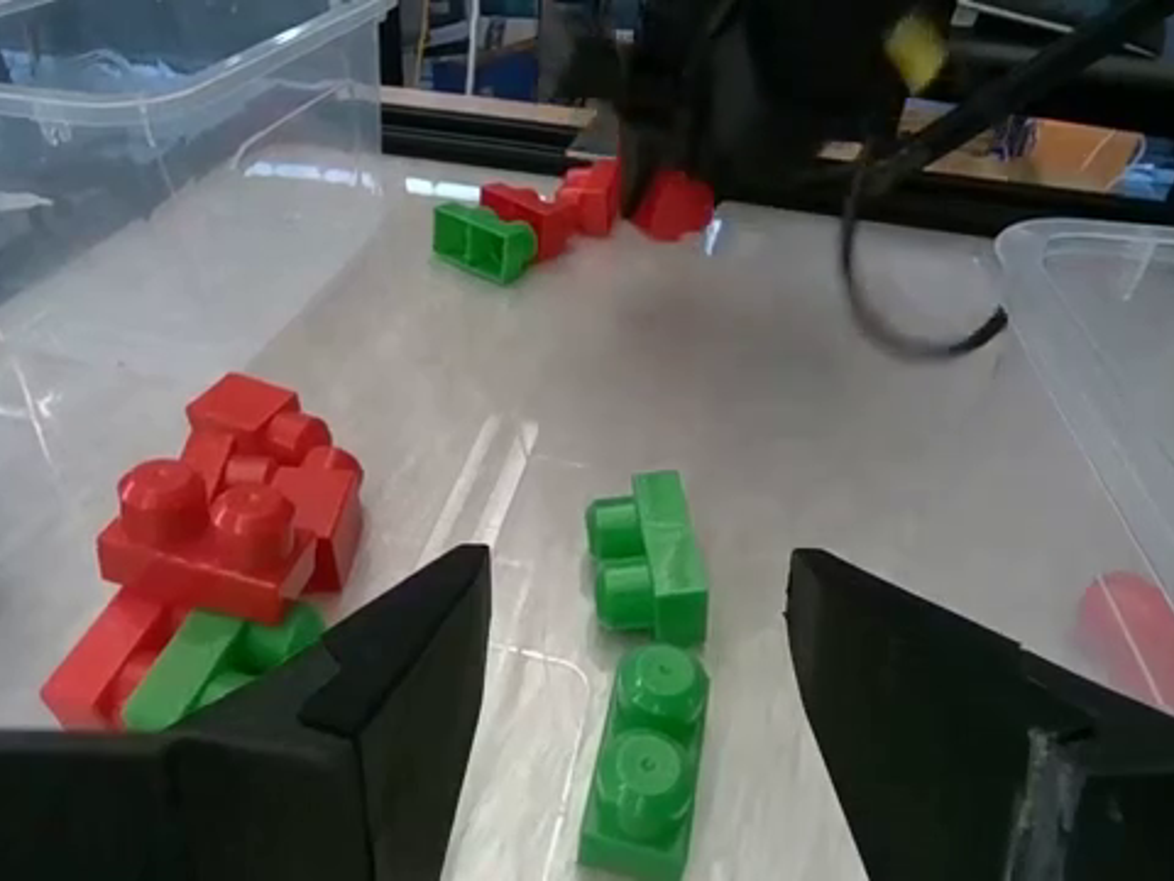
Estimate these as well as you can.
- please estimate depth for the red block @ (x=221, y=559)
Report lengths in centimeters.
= 26.4
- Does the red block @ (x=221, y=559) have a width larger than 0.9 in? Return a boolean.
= True
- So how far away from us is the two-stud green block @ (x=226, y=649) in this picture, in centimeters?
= 26.1
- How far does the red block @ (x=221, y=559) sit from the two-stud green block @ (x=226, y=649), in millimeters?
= 30
